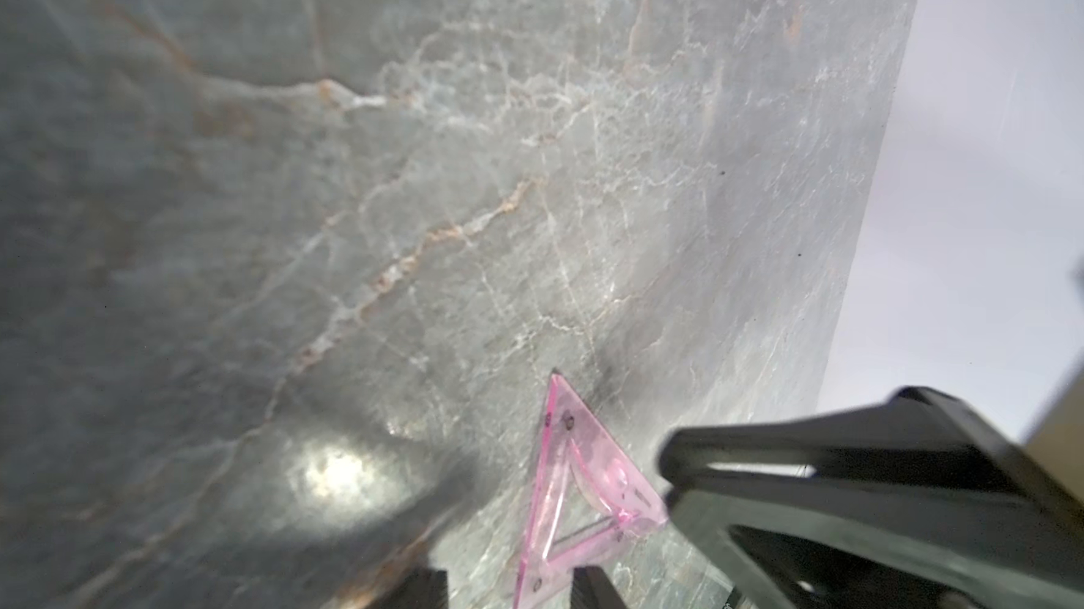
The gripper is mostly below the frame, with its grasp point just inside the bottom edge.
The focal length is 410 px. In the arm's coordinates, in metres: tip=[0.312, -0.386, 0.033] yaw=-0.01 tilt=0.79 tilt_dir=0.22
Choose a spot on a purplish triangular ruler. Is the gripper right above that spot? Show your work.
Purplish triangular ruler: pixel (577, 502)
Going straight down, the gripper lands at: (465, 558)
Gap right in the image: about 0.047 m
Gap up in the image: about -0.009 m (measured in the arm's xy plane; from this camera angle, the point appears above the landing spot)
Image right, in the arm's axes = (cos(yaw), sin(yaw)) = (cos(-0.01), sin(-0.01)) = (1.000, -0.010)
Image up, in the arm's axes = (-sin(yaw), cos(yaw)) = (0.010, 1.000)
Move = gap right * image right + gap up * image up = 0.047 * (1.000, -0.010) + (-0.009) * (0.010, 1.000) = (0.047, -0.009) m
Goal = tip + move = (0.312, -0.386) + (0.047, -0.009) = (0.359, -0.395) m
Distance to move = sqrt(0.047^2 + (-0.009)^2) = 0.048 m
Lined up (within 0.02 m)? 0.048 >= 0.02, so no
